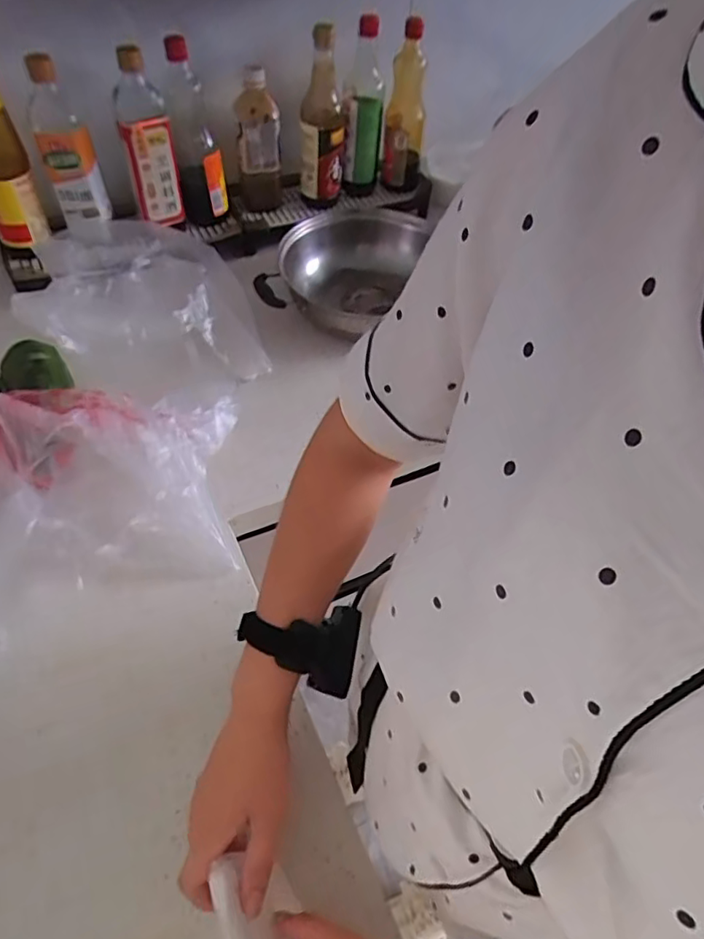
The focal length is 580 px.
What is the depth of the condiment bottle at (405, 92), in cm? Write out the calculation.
Endpoints: (411, 15), (400, 191)
True size ≈ 27.0 cm
Size in pixels = sqrt((411 - 400)^2 + (191 - 15)^2) = 176 px
Distance from the camera = focal length * true size / size in pixels = 580 * 27.0 / 176 = 89.0 cm
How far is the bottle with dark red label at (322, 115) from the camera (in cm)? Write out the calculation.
Endpoints: (321, 22), (321, 208)
True size ≈ 26.8 cm
Size in pixels = 208 - 22 = 186 px
Distance from the camera = focal length * true size / size in pixels = 580 * 26.8 / 186 = 83.6 cm
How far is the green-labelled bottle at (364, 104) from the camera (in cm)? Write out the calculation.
Endpoints: (365, 13), (363, 195)
True size ≈ 27.0 cm
Size in pixels = sqrt((365 - 363)^2 + (195 - 13)^2) = 182 px
Distance from the camera = focal length * true size / size in pixels = 580 * 27.0 / 182 = 86.0 cm
